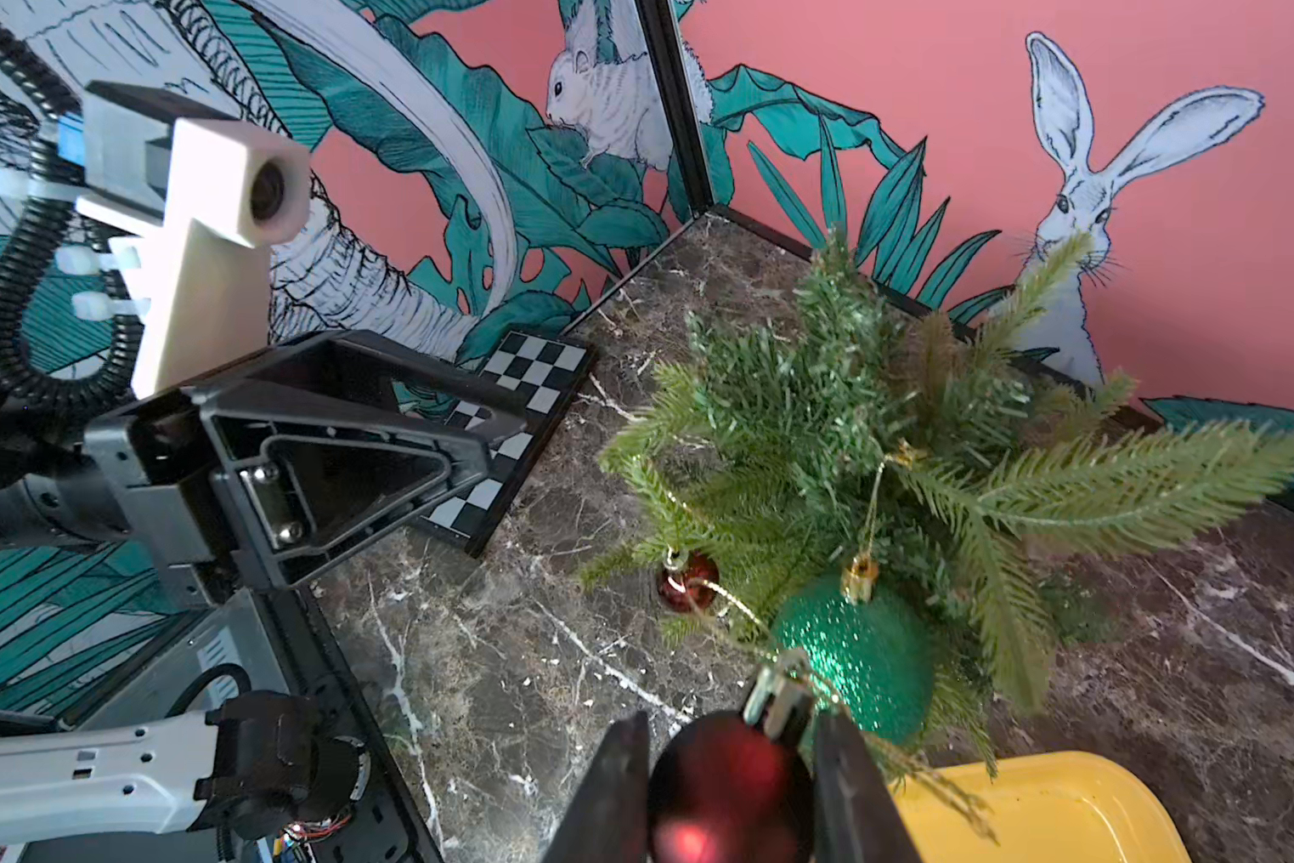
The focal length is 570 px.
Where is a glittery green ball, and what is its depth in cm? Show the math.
Position in the image: (861, 669)
Opposite edges: (834, 684), (912, 608)
Size in pixels = √((912 − 834)² + (684 − 608)²) = 109 px
True size ≈ 3.6 cm
Depth = focal length × true size / size in pixels = 570 × 3.6 / 109 = 18.8 cm
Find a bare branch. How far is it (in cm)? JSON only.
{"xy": [1150, 480], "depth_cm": 18.1}
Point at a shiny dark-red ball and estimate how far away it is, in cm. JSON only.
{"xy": [730, 816], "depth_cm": 8.1}
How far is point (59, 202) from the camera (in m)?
0.169
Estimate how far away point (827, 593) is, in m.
0.195
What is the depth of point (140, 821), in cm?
38.9
